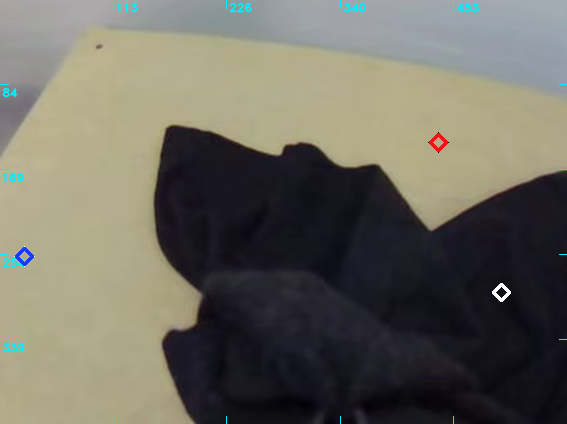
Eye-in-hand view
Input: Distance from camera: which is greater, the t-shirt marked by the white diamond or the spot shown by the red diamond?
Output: spot shown by the red diamond
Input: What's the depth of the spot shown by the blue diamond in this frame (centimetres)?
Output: 31.9
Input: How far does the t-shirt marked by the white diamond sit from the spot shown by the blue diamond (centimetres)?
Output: 29.4
